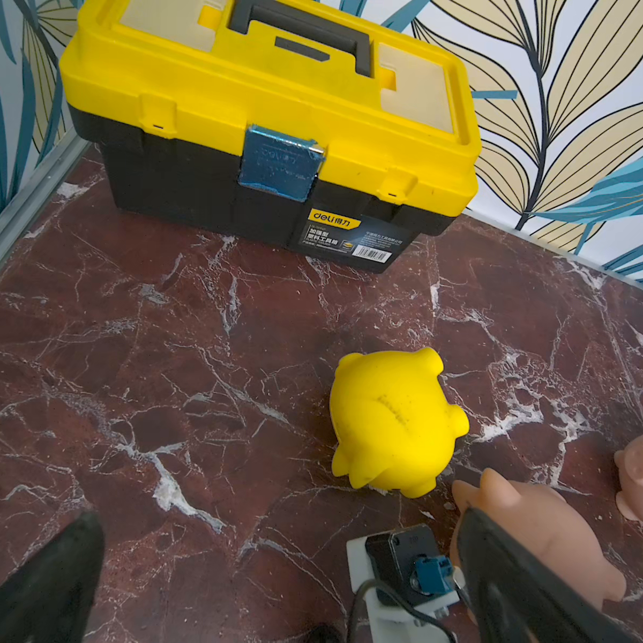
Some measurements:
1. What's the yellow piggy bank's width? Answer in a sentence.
The yellow piggy bank is roughly 11.1 cm across.
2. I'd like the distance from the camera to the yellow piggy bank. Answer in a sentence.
The distance between the lens and the yellow piggy bank is 28.4 cm.
